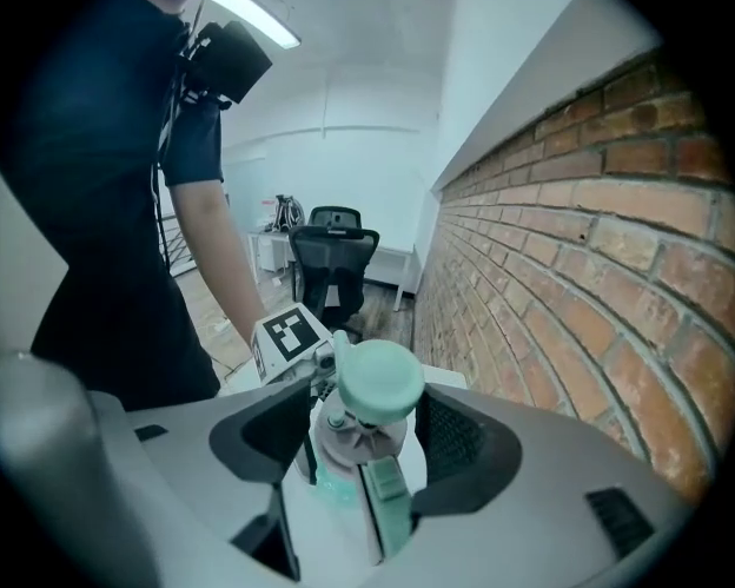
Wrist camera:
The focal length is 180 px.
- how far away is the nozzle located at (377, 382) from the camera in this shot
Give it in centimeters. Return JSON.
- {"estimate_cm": 7.2}
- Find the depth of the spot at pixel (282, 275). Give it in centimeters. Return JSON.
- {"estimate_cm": 257.1}
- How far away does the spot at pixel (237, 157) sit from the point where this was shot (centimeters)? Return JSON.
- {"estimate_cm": 220.6}
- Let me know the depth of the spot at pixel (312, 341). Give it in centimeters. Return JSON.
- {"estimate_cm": 20.0}
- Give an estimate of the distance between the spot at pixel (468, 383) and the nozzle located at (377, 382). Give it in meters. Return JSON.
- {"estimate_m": 0.506}
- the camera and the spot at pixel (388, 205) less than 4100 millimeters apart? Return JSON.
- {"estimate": true}
